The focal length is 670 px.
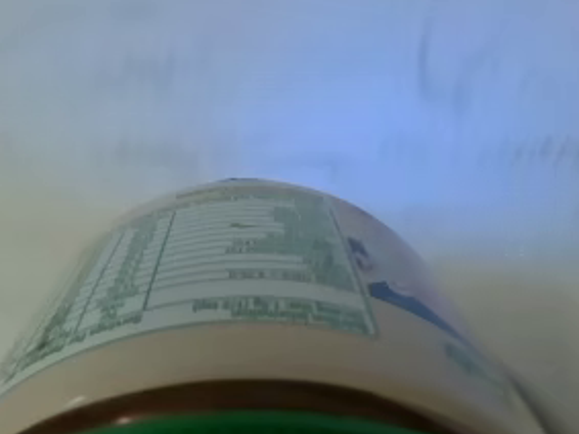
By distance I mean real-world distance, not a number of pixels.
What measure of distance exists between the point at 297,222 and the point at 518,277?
0.10 meters

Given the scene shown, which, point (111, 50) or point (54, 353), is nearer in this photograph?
point (54, 353)

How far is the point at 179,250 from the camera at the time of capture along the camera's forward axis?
85 millimetres

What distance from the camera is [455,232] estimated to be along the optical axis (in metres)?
0.17

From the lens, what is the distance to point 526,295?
0.17 metres

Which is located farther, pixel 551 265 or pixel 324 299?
pixel 551 265

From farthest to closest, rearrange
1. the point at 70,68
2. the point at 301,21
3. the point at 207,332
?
the point at 70,68, the point at 301,21, the point at 207,332

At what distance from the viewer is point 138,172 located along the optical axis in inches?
7.40

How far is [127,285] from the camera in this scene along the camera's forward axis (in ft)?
0.26

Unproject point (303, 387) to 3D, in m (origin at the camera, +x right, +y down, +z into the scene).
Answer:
(0.001, 0.015, 0.059)

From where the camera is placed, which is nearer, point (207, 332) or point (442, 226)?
point (207, 332)

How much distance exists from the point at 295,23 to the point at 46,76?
0.07 metres

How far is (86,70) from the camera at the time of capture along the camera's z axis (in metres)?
0.18

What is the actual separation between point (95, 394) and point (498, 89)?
12.2 cm

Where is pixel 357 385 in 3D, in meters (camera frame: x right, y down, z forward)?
(0.006, 0.015, 0.060)

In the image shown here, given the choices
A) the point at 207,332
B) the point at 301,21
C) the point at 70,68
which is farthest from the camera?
the point at 70,68

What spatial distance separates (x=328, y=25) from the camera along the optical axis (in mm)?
157

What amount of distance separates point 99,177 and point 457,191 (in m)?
0.10

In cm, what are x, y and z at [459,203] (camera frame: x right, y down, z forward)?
(4.2, -0.3, 16.9)

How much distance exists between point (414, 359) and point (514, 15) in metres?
0.10

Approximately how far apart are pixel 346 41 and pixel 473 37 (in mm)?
28

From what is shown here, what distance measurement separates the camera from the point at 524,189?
0.535ft

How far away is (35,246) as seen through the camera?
20.9cm
